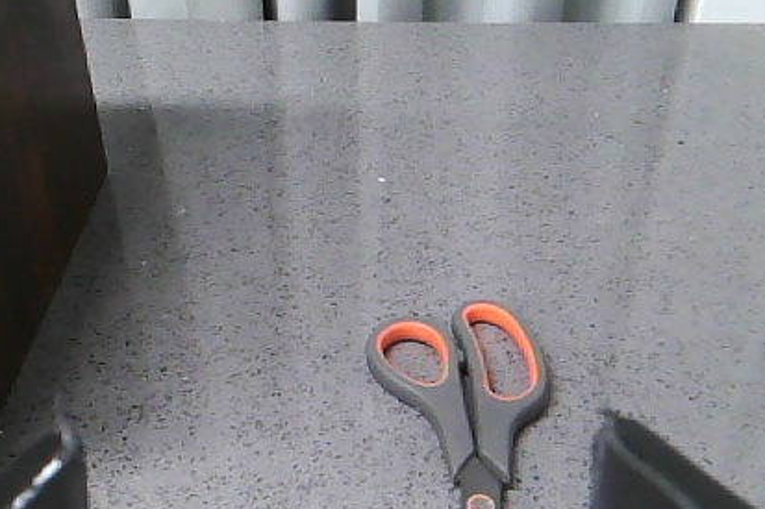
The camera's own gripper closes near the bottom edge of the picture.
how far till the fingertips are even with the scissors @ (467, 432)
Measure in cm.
roughly 21.4 centimetres
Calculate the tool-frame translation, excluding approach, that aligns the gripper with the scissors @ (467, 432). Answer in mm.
53 millimetres right / 127 millimetres down
